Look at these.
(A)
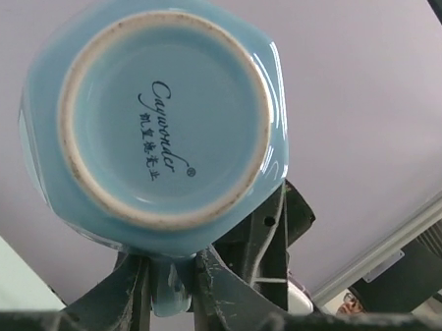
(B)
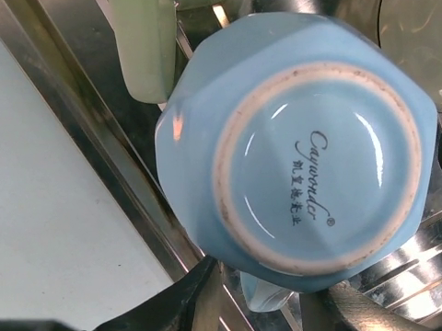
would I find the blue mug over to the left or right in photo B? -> right
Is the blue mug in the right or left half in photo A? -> left
